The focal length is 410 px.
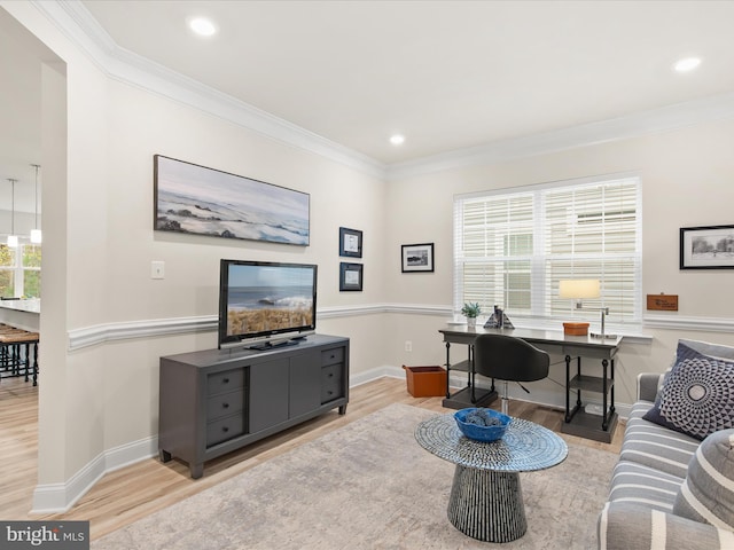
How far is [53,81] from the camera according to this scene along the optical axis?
2.18 m

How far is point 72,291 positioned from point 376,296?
3276 mm

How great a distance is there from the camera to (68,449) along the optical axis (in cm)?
220

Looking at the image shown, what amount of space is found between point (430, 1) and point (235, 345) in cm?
252

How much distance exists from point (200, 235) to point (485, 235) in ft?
9.57

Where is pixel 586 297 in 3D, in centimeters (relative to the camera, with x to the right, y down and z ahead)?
(186, 19, 343)

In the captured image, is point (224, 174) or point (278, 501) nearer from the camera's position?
point (278, 501)

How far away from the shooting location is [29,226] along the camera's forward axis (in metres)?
7.65

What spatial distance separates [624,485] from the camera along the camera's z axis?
1.54 meters

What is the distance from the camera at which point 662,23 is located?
225 centimetres

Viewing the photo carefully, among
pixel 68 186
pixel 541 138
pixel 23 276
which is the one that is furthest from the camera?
pixel 23 276

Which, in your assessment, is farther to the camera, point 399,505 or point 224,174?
point 224,174

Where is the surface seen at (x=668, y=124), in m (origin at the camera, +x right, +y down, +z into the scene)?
(2.53, -1.27, 3.41)

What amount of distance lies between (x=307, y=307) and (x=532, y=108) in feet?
8.35

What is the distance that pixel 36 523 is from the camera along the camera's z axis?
1.99 meters

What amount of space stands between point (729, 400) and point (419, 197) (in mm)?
3532

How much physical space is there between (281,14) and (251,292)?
181cm

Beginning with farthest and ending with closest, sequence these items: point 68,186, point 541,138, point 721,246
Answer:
point 541,138 → point 721,246 → point 68,186

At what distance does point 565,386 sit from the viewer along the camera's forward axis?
365 cm

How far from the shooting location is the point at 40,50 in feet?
6.69

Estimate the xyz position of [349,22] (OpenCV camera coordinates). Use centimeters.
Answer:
(-10, -142, 227)

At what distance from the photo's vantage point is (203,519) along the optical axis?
6.73 ft

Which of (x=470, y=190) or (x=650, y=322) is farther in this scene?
(x=470, y=190)
